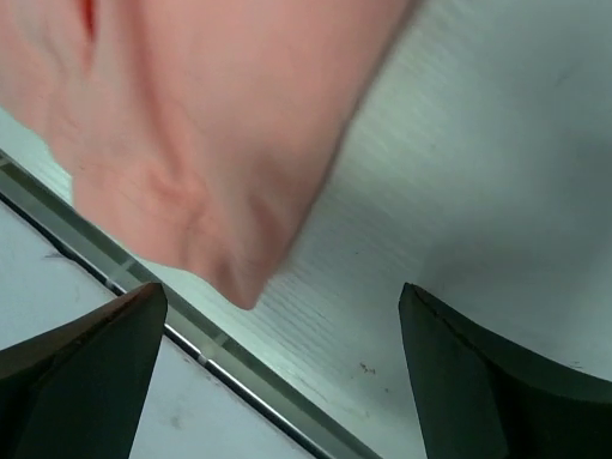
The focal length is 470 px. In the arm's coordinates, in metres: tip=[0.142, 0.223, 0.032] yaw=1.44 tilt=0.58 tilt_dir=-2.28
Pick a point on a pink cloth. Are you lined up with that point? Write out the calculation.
Pink cloth: at (191, 79)
Where the gripper would land: (315, 258)
Error right in the image ≈ -0.039 m
Error up in the image ≈ 0.058 m
Image right, in the arm's axes = (cos(yaw), sin(yaw)) = (cos(1.44), sin(1.44)) = (0.130, 0.991)
Image up, in the arm's axes = (-sin(yaw), cos(yaw)) = (-0.991, 0.130)
Move = error right × image right + error up × image up = -0.039 × (0.130, 0.991) + 0.058 × (-0.991, 0.130) = (-0.063, -0.031) m
New position = tip + move = (0.142, 0.223) + (-0.063, -0.031) = (0.079, 0.192) m
Distance to move = √((-0.063)² + (-0.031)²) = 0.070 m
Lined up (within 0.02 m)? 0.070 ≥ 0.02, so no
